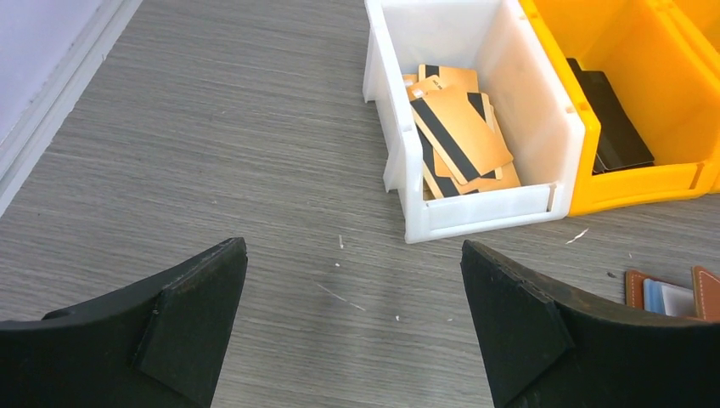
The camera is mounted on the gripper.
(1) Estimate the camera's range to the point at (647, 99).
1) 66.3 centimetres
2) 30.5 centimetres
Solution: 2
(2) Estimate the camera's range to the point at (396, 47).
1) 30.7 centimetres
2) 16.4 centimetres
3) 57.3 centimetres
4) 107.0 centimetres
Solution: 1
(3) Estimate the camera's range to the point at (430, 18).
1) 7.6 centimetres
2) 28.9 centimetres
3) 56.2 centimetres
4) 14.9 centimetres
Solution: 2
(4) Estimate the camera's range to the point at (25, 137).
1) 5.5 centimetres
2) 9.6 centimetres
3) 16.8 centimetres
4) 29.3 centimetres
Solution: 4
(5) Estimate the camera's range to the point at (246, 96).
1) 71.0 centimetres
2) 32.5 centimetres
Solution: 2
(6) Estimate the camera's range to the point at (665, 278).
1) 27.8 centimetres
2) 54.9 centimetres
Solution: 1
